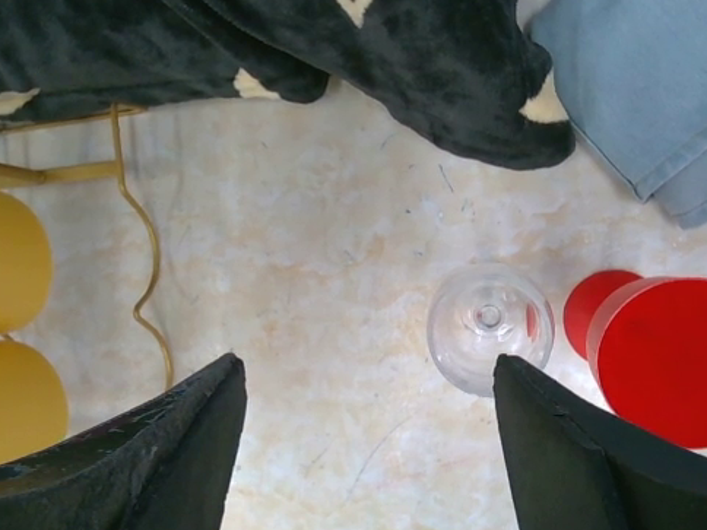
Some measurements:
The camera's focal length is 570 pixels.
**Question:** How far away does the surface at (679, 305) sit from the point where this was shot? Roughly is fine. Tell me briefly.
**Answer:** 258 millimeters or so.

**Question:** How far away does the surface at (216, 508) sit from the point where this was shot? Roughly is fine. Tell me briefly.
**Answer:** 123 millimeters or so.

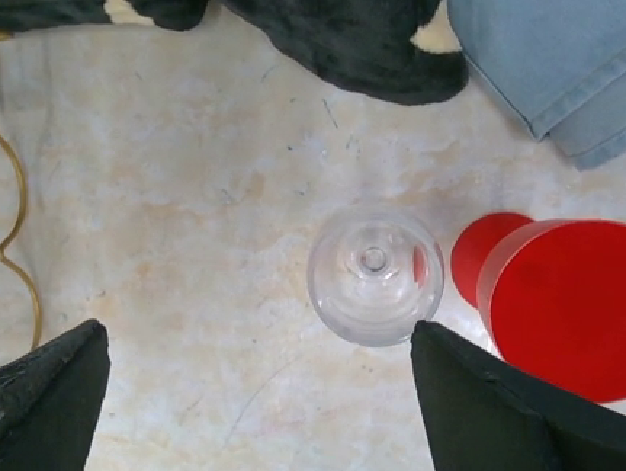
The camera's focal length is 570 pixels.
**Question:** How far away does the surface at (37, 445) sit from the point where this was shot? Roughly is fine. Tell me briefly.
**Answer:** 98 millimeters or so.

**Question:** How far away does the surface at (523, 303) sit from the point where this was shot? Roughly is fine. Tell me briefly.
**Answer:** 256 millimeters or so.

